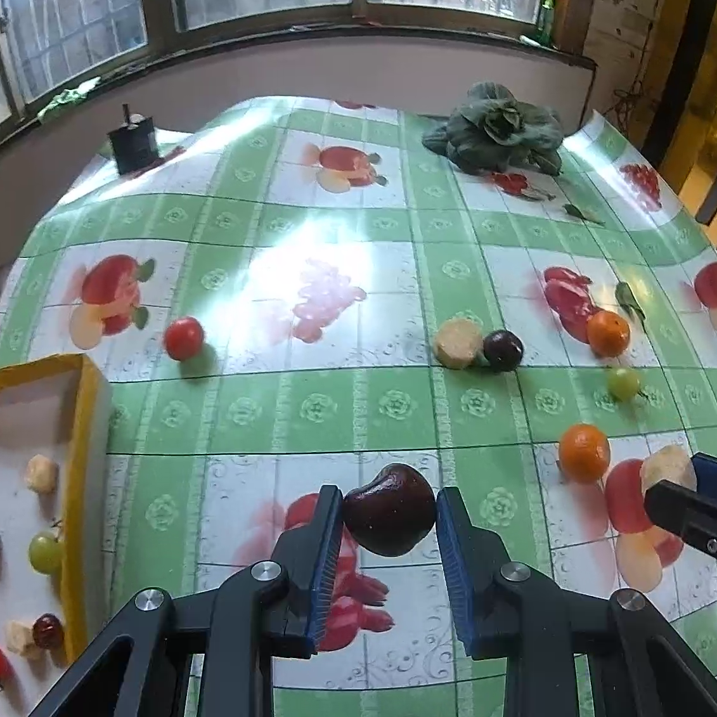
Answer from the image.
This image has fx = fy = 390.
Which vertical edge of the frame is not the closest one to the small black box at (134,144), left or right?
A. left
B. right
B. right

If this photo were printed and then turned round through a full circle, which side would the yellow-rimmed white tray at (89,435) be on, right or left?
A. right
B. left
B. left

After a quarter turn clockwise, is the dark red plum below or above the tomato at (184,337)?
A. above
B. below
B. below

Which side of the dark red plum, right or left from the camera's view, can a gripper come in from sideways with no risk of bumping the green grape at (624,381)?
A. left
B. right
A. left

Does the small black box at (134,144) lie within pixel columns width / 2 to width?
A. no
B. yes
A. no

